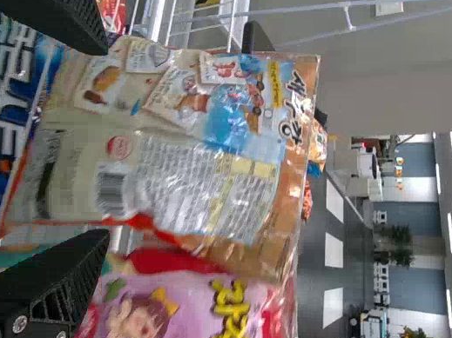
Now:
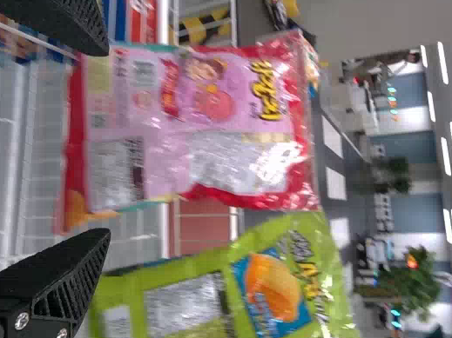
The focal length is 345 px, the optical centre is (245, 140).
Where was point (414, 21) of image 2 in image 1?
[430, 109]
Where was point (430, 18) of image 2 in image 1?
[447, 109]
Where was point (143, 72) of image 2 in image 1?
hidden
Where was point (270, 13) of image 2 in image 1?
hidden
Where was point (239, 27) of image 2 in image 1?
hidden
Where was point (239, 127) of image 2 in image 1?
out of view
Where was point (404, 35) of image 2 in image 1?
[418, 120]
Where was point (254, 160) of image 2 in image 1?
out of view
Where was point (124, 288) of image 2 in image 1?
out of view
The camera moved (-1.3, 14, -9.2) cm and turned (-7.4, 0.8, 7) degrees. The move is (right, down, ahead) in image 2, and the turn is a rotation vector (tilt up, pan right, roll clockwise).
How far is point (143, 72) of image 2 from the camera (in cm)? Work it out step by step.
Match in image 1: hidden, so can't triangulate
Depth by eye ≈ 27.1 cm
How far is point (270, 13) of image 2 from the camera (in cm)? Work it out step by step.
Match in image 1: hidden, so can't triangulate
Depth by eye ≈ 141.2 cm
